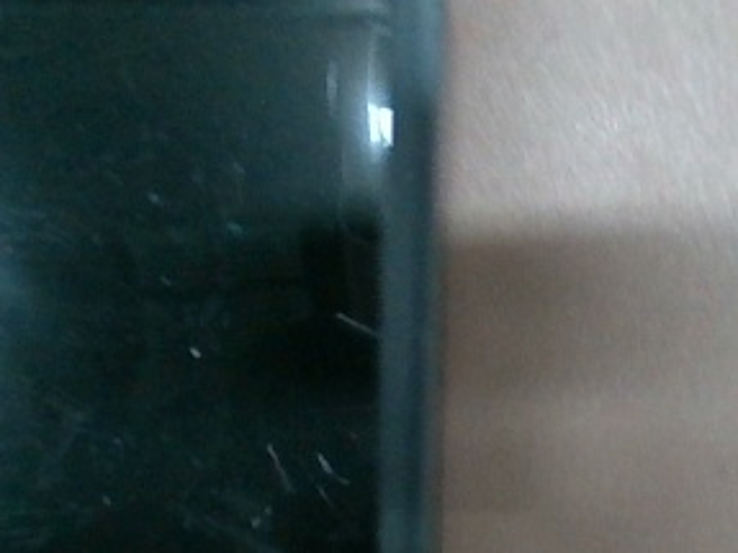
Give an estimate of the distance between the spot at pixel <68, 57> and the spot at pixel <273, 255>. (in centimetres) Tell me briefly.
It's about 4.6cm.
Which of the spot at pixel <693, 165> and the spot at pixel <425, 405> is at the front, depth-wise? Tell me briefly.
It's the spot at pixel <425, 405>.
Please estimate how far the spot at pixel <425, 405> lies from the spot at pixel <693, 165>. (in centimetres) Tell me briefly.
Close to 8.5cm.
